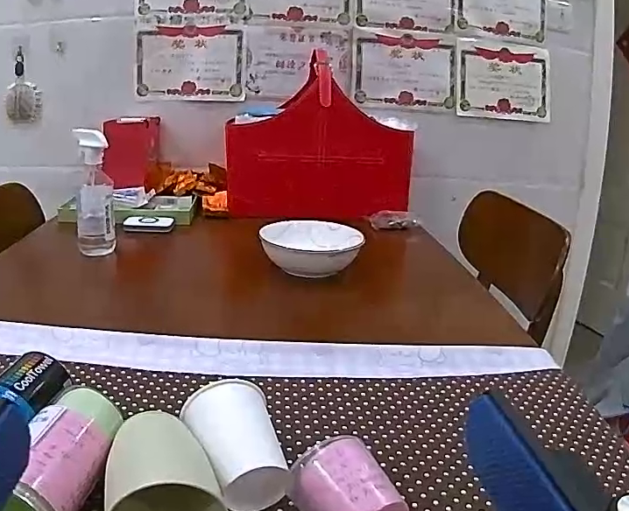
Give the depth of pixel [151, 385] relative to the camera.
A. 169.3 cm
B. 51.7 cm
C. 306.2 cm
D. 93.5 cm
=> B
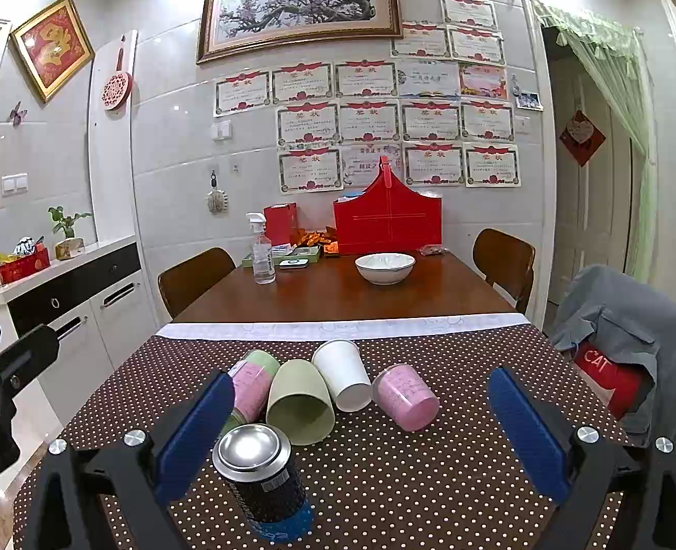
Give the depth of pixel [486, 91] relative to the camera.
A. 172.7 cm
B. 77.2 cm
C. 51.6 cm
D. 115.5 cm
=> D
